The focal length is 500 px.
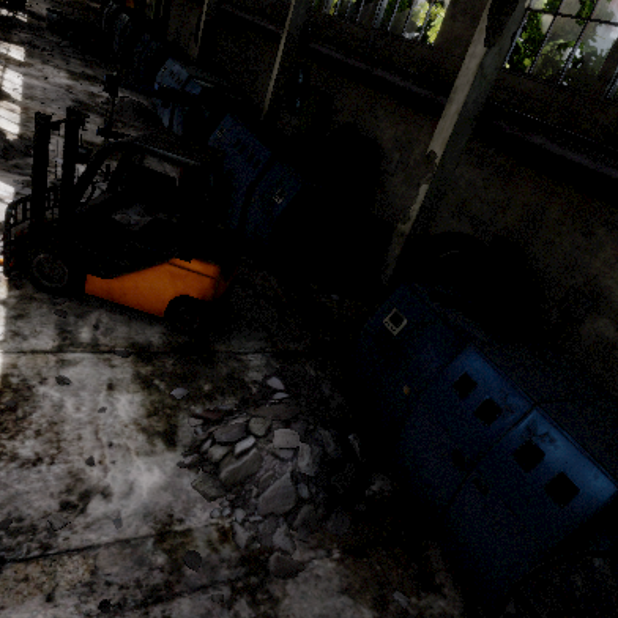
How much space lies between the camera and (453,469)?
16.9 ft

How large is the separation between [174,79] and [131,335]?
1331cm

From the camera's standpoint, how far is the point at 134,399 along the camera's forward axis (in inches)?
232

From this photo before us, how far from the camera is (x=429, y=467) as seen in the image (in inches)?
215

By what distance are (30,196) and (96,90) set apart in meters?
14.0

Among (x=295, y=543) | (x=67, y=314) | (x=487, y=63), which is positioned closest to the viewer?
(x=295, y=543)

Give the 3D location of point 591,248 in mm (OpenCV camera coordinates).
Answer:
(5715, -1206, 9749)

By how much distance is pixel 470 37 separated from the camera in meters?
13.1

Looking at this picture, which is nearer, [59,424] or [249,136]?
[59,424]

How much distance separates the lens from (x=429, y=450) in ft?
18.0

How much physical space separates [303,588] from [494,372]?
2.80 m

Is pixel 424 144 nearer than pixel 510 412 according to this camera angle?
No

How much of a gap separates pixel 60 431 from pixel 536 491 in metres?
4.63

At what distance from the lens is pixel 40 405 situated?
542 centimetres

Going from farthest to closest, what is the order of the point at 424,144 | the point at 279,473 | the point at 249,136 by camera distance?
the point at 424,144 > the point at 249,136 > the point at 279,473

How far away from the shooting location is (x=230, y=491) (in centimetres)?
512

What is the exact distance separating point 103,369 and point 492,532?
467 cm

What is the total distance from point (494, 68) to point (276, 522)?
8.33 meters

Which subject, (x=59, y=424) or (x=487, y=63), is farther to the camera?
(x=487, y=63)

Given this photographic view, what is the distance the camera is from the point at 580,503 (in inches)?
162

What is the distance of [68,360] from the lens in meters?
6.15

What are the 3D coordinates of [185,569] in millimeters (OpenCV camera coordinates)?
(-1025, 2211, 4286)

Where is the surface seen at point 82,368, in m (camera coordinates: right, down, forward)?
(-2.60, 0.70, 6.10)
